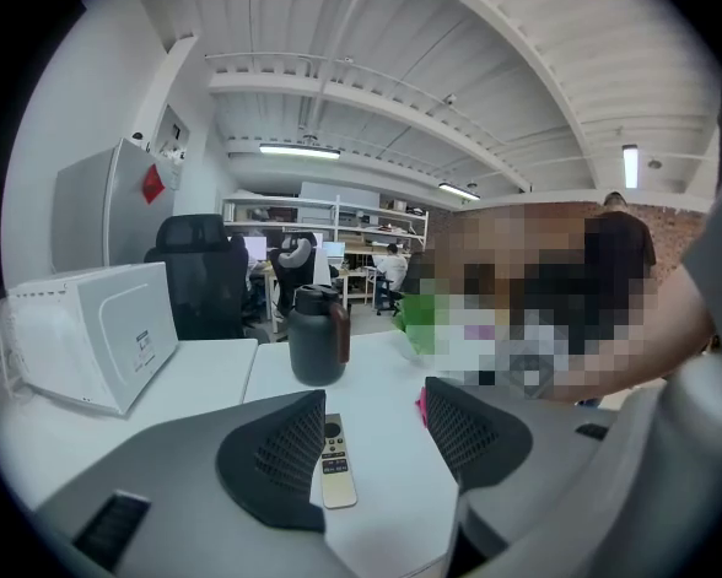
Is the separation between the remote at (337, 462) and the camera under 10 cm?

No.

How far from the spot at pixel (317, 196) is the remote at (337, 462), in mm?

4790 mm.

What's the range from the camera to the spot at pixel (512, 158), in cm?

214.4 cm.

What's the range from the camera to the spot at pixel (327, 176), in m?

3.118 m.

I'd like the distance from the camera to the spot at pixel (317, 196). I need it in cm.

418.3 cm.

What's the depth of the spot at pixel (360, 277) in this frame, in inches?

143.0 in.

